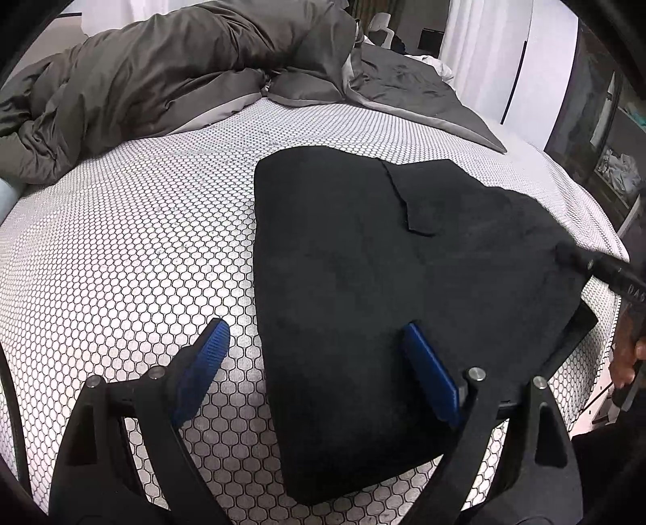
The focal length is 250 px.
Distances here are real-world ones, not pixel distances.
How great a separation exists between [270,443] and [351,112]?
657mm

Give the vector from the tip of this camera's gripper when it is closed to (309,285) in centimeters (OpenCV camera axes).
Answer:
(-0.4, -1.8, 1.9)

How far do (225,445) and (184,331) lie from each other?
9.2 cm

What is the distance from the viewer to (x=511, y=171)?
0.462 metres

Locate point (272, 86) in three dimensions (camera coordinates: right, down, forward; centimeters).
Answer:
(-12.9, -48.7, 58.5)

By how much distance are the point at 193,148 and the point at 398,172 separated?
0.355 meters

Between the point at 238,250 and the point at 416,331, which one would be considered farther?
the point at 238,250

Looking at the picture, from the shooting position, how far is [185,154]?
357mm

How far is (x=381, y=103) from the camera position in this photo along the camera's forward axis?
596mm

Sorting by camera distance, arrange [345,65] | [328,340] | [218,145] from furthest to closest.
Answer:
[345,65] > [218,145] > [328,340]

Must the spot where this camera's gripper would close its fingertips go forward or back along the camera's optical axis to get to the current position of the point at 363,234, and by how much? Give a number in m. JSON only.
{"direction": "forward", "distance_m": 0.052}

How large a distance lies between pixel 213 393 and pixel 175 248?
0.148m

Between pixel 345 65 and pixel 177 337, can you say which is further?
pixel 345 65

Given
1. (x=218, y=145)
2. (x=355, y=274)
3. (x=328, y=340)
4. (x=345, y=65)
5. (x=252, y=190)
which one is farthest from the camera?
(x=345, y=65)

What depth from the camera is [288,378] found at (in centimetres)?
11.6

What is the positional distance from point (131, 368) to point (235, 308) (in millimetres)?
102

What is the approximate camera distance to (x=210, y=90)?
456 millimetres

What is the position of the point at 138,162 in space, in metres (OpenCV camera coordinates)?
(-0.316, -0.167, 0.336)

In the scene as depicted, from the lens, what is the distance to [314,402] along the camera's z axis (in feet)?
0.352

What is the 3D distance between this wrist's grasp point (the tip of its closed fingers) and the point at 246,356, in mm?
70

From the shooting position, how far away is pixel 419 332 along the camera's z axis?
0.107m

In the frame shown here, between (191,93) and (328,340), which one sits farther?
(191,93)

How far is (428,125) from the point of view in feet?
1.885

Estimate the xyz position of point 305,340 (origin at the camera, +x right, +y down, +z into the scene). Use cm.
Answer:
(-0.6, 4.4, 12.8)

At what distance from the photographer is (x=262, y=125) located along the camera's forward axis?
0.452 m

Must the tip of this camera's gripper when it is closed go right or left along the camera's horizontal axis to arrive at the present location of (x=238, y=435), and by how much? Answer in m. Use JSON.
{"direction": "left", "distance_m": 0.050}
